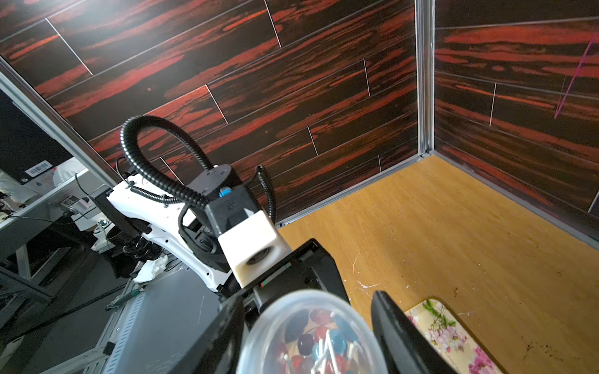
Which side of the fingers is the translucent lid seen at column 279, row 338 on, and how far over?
Left: 1.1 centimeters
